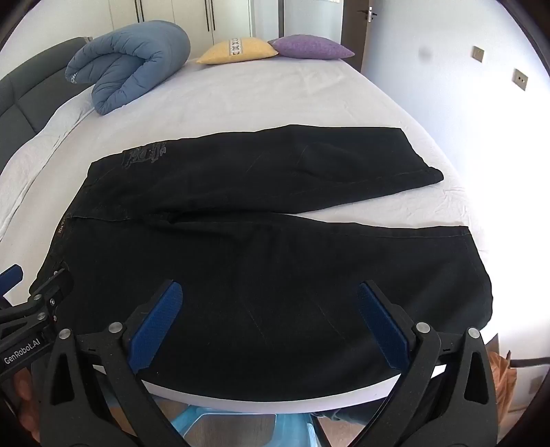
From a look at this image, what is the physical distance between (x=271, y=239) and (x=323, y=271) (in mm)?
81

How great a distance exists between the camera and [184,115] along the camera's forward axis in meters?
0.537

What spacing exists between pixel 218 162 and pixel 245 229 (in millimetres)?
163

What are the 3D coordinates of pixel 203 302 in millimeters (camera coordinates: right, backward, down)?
(-87, -243, 99)

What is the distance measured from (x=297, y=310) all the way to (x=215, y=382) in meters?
0.132

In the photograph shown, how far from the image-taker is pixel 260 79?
26.21 inches

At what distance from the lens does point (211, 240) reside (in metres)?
0.292

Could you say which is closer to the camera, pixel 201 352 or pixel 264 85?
pixel 201 352

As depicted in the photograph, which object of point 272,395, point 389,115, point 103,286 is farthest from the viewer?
point 389,115

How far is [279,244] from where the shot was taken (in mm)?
288

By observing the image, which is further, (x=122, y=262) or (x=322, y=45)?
(x=322, y=45)

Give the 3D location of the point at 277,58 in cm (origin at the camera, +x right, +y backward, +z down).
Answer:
(2.1, -84.1, -81.6)

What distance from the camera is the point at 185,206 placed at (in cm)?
32.4

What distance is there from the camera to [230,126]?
479mm

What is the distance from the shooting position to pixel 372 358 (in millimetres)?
195

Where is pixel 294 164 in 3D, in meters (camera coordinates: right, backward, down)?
(0.038, -0.378, -0.104)

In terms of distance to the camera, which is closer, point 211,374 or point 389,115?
point 211,374

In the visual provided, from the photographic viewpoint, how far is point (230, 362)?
201 millimetres

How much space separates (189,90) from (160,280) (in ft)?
2.342

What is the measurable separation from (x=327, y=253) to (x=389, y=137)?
350 millimetres

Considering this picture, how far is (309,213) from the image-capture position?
1.070ft

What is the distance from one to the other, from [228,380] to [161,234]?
227 millimetres

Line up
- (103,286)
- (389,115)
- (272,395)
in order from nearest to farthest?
(272,395)
(103,286)
(389,115)
